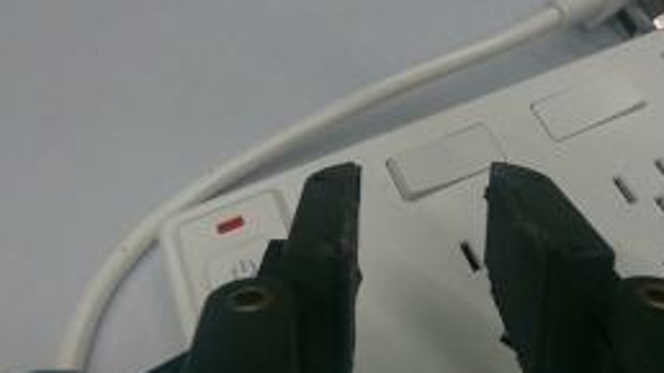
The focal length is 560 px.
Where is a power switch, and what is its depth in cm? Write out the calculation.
Position in the image: (425, 168)
Edges: (396, 180), (493, 140)
Size in the image = sqrt((493 - 396)^2 + (180 - 140)^2) = 105 px
Actual size ≈ 2.9 cm
Distance = focal length * actual size / size in the image = 560 * 2.9 / 105 = 15.5 cm
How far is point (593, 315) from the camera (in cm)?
7.3
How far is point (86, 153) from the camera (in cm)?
18.8
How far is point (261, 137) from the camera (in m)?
0.186
